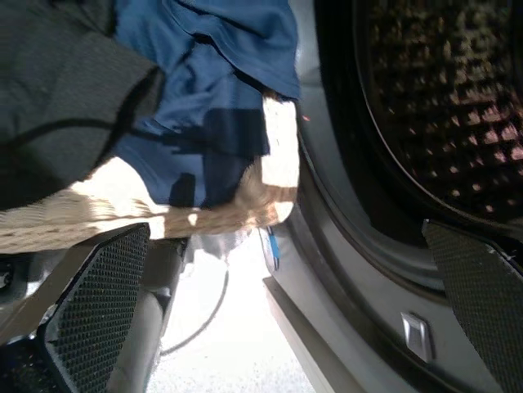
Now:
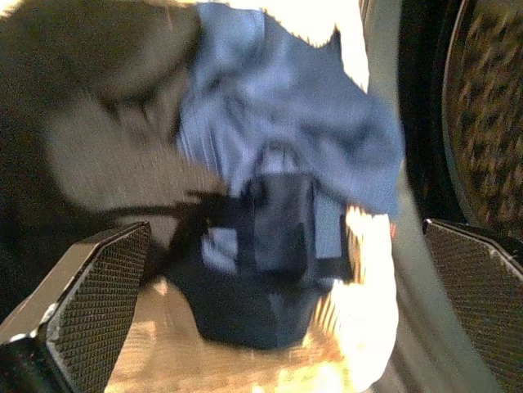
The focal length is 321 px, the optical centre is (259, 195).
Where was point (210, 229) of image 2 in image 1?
[152, 108]
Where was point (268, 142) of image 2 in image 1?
[194, 35]
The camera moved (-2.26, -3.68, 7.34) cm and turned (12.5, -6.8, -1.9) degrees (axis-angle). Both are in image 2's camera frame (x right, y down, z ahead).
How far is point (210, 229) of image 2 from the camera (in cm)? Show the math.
Same point in image 1: (152, 108)
Lens distortion: small
With the camera's turn undone = (152, 108) rotated by (-12.5, 6.8, 1.9) degrees = (197, 179)
Shift in y = 179 - 229 = -50 px
Pixels from centre = 179 - 195 = -16 px
Depth = (focal length · move down - pixels from centre · move ahead) / shift = (321 · (-3.68) - (-16) · 7.34) / (-50) = (-1181.28 - (-117.44)) / (-50) = -1063.84 / (-50) = 21.3 cm
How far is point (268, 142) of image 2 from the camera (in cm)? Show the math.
Same point in image 1: (194, 35)
Lens distortion: small
With the camera's turn undone = (194, 35) rotated by (-12.5, 6.8, 1.9) degrees = (240, 115)
Shift in x = 240 - 268 = -28 px
Pixels from centre = 240 - 259 = -19 px
Depth = (focal length · move right - pixels from centre · move ahead) / shift = (321 · (-2.26) - (-19) · 7.34) / (-28) = (-725.46 - (-139.46)) / (-28) = -586 / (-28) = 20.9 cm
